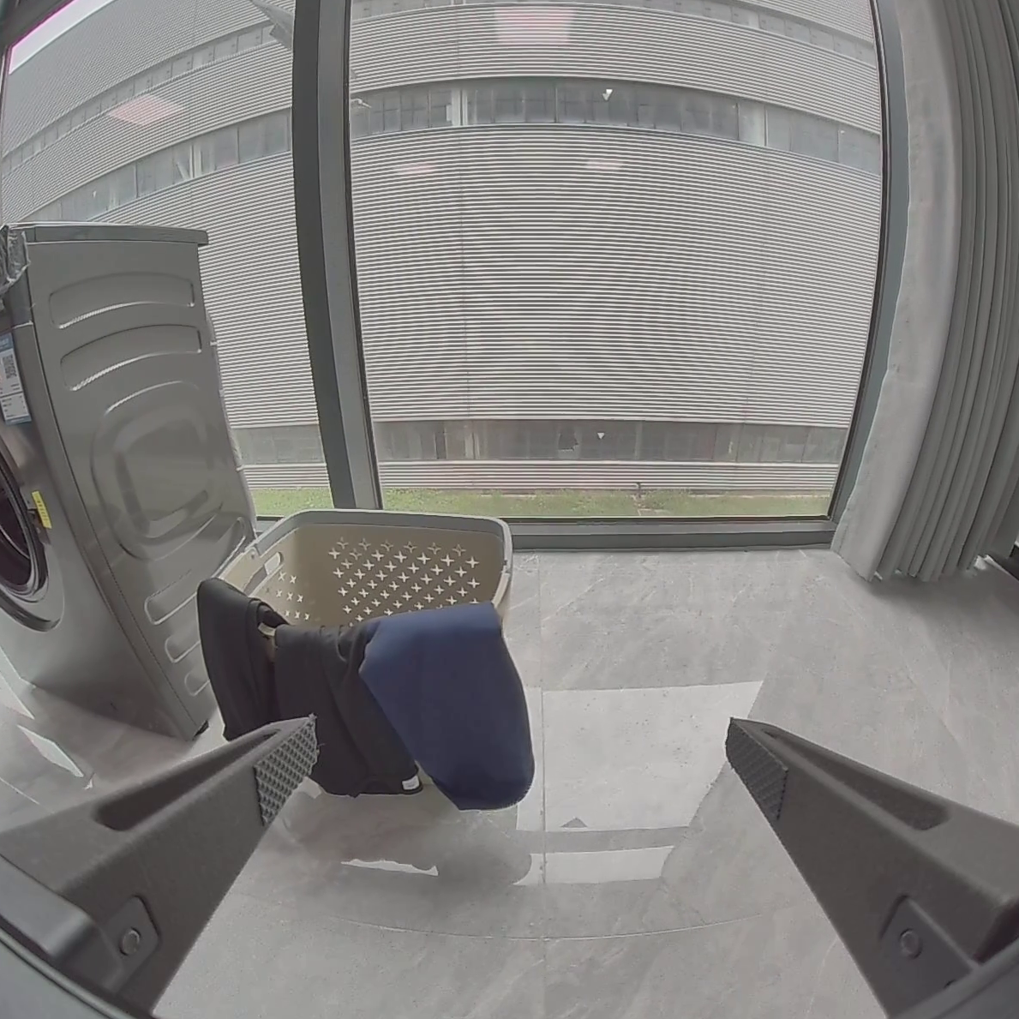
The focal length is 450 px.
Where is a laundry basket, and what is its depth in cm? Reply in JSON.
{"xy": [328, 566], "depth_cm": 73.7}
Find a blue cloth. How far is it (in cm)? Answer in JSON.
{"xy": [442, 676], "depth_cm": 43.6}
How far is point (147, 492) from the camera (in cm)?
57.2
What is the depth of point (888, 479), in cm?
92.0
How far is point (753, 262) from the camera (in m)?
0.98
